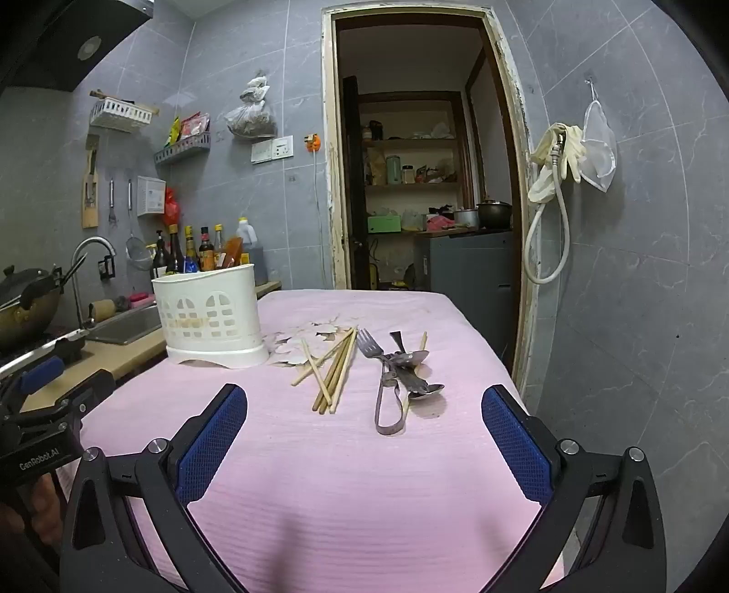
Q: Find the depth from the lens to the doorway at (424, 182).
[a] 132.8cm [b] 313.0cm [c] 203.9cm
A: [c]
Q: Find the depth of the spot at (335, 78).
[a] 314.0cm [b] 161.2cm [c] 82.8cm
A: [c]
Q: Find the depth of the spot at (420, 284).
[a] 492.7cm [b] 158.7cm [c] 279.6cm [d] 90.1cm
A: [b]
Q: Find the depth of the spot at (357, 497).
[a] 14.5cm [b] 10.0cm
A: [a]
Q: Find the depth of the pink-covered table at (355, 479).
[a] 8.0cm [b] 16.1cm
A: [b]
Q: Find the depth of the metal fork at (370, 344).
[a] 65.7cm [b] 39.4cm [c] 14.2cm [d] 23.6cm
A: [b]
